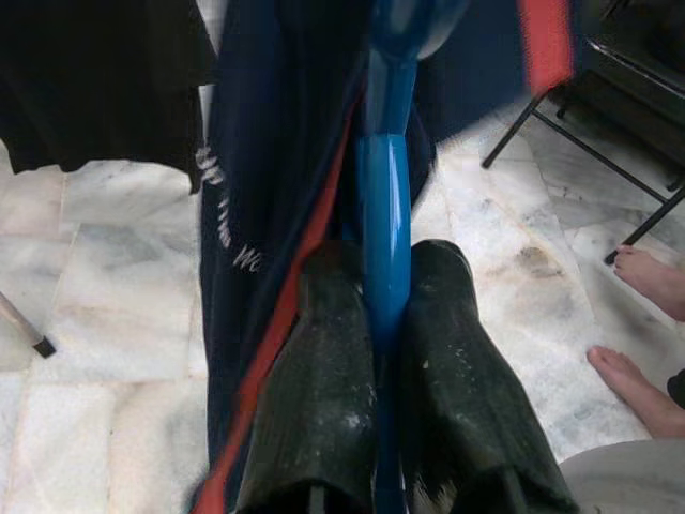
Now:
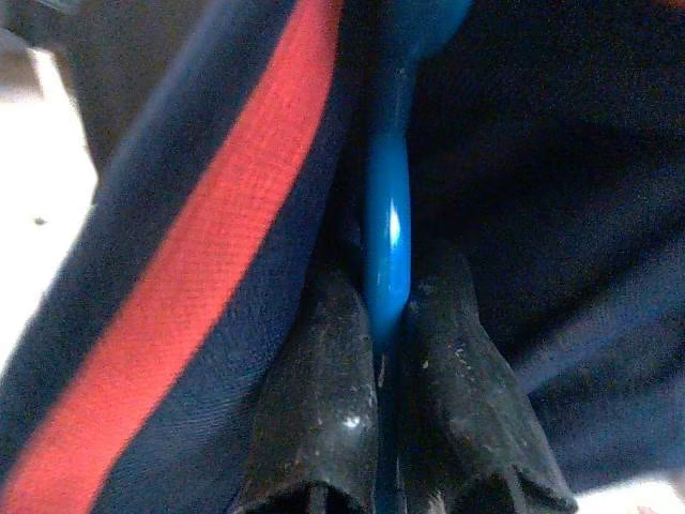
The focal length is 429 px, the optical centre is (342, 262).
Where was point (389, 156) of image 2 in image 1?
moved
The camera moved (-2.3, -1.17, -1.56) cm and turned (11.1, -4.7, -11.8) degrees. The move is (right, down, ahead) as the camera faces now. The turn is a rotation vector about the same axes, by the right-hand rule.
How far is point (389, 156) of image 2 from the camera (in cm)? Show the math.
Same point in image 1: it moved, so can't triangulate
Depth ≈ 7.4 cm
